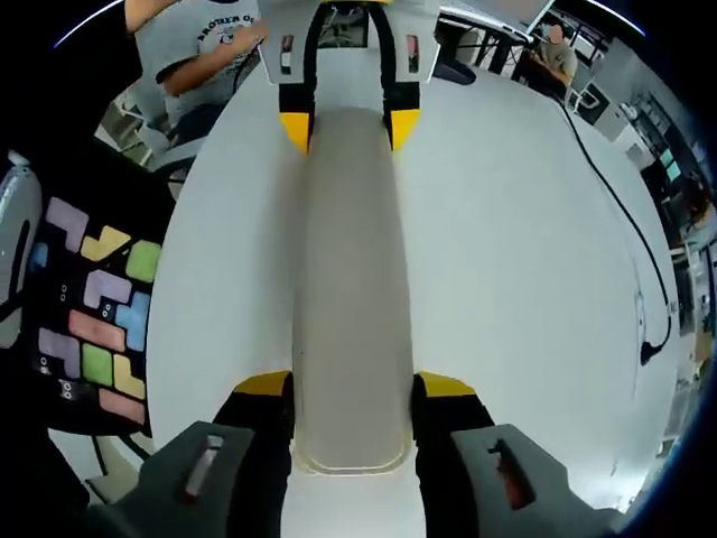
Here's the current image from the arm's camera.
Find the distance between the spot at pixel (270, 319) and the camera. In millimeters, please. Answer in JSON.
=> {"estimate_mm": 136}
What's the spatial distance between the spot at pixel (270, 319) and the spot at pixel (210, 167), in millimeters? Answer in JSON.
=> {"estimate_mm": 155}
From the camera's viewpoint, is the spot at pixel (210, 167) closer in than the spot at pixel (325, 351)? Answer in JSON.
=> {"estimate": false}
Along the viewing direction, how far away is the spot at pixel (509, 116), in millimeters? Answer in JSON.
=> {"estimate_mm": 217}
At what distance from the camera does the spot at pixel (224, 287) appear, in millimeters? Answer in JSON.
=> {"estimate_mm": 141}
